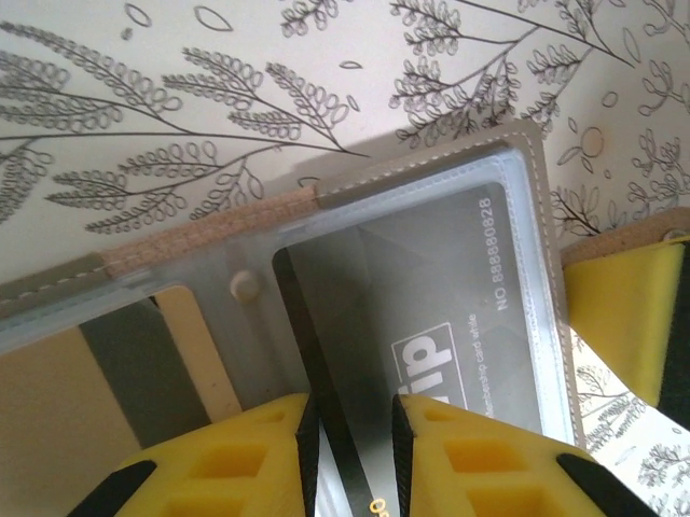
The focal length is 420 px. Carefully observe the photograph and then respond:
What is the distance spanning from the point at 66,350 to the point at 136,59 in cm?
5.3

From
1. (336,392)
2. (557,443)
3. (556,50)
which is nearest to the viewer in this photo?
(557,443)

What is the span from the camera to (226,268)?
0.254 feet

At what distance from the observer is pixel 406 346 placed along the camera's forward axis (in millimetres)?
94

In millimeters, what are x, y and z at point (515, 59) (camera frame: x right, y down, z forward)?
(43, -52, 108)

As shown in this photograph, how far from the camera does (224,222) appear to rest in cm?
8.3

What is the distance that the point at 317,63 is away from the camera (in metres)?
0.090

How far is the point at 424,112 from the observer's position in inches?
3.96

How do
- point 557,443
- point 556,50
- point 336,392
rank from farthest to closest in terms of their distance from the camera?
point 556,50, point 336,392, point 557,443

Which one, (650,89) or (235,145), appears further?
(650,89)

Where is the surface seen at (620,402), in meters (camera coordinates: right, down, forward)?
(0.094, 0.050, 0.144)

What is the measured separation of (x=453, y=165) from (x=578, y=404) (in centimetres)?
8.4

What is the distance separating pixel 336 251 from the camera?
85 millimetres

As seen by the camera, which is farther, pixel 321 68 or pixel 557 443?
pixel 321 68

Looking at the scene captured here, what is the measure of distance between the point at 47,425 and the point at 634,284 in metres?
0.118

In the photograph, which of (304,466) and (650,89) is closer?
(304,466)

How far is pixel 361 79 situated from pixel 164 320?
6.5 cm

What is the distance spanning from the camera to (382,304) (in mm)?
90

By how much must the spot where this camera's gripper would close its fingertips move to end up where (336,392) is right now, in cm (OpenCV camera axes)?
(-0.4, -0.6, -0.4)

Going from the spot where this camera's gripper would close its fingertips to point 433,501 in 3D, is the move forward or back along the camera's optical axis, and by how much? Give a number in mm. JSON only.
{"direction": "back", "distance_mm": 38}

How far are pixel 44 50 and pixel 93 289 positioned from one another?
42 millimetres

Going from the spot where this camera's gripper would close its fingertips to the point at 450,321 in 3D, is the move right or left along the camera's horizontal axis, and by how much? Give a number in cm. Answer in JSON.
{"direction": "right", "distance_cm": 2.1}

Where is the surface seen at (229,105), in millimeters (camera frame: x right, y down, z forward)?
(-24, -31, 84)

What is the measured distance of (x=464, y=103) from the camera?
10.4 centimetres

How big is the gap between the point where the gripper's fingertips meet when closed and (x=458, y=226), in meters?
0.047

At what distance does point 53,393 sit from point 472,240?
8.6 cm

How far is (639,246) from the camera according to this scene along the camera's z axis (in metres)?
0.131
